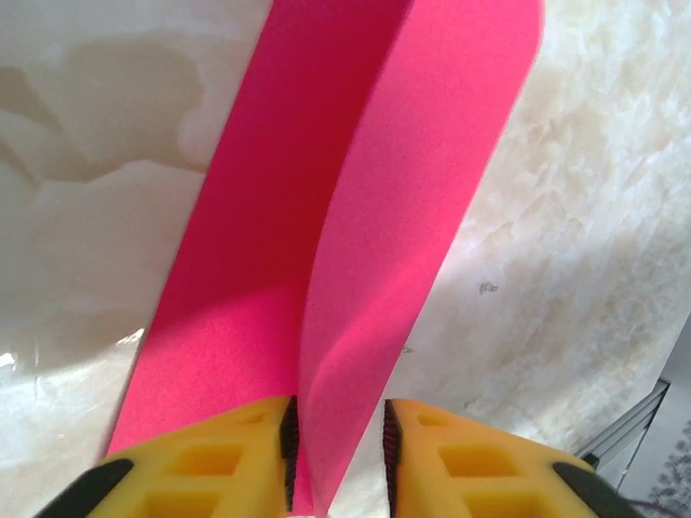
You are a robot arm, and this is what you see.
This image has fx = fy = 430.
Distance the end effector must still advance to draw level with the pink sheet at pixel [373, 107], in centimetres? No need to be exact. 5
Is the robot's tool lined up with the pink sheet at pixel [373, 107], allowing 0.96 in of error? No
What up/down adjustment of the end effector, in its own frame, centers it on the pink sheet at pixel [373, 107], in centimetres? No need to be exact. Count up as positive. 6
